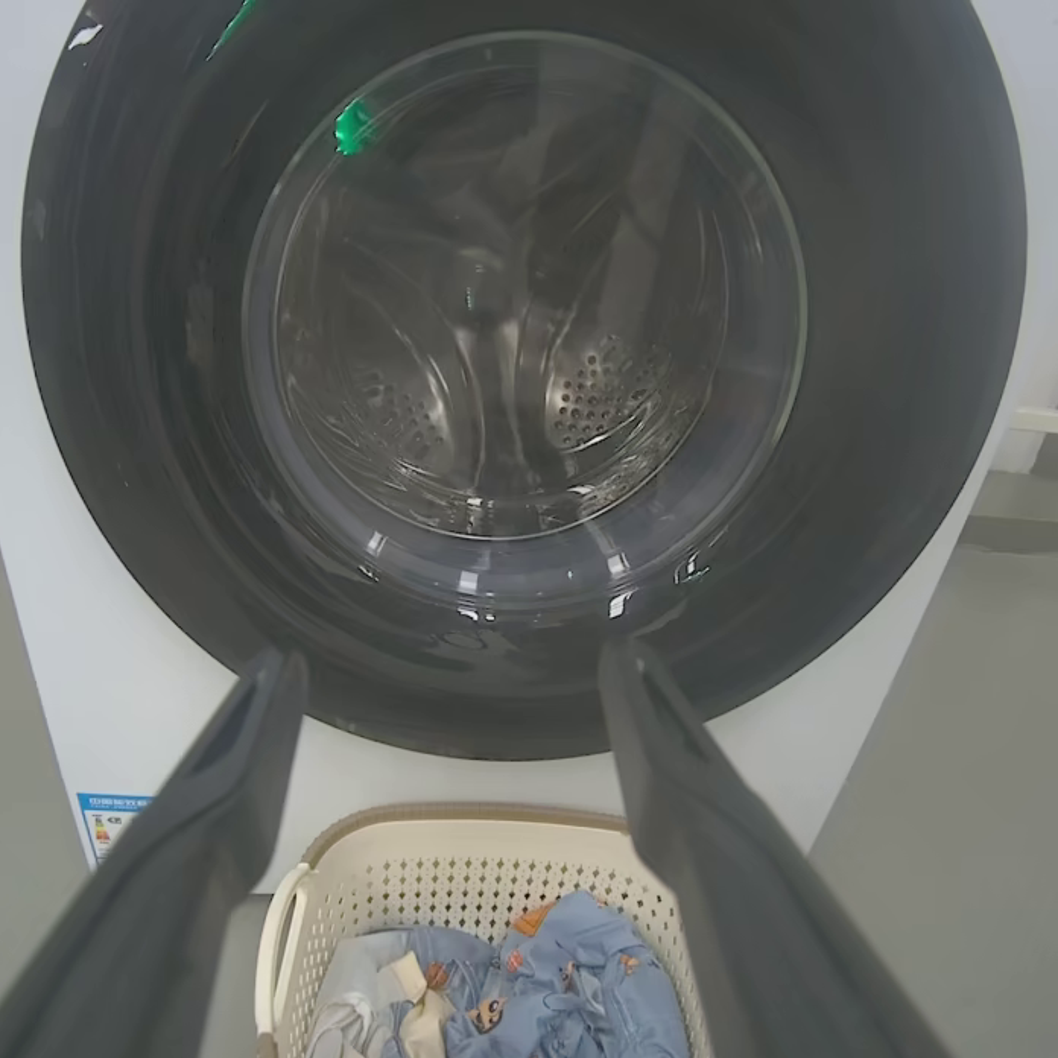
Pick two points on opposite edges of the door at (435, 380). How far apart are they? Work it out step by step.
Real size ≈ 46.5 cm
Endpoints: (37, 380), (1004, 380)
Size in the image = 1004 - 37 = 967 px
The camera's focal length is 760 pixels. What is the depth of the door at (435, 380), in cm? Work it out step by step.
Distance = focal length * real size / size in the image = 760 * 46.5 / 967 = 36.5 cm
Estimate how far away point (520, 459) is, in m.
0.466
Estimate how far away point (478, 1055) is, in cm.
45.6
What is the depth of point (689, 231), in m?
0.385
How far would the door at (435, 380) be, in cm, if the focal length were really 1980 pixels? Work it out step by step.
Distance = focal length * real size / size in the image = 1980 * 46.5 / 967 = 95.2 cm
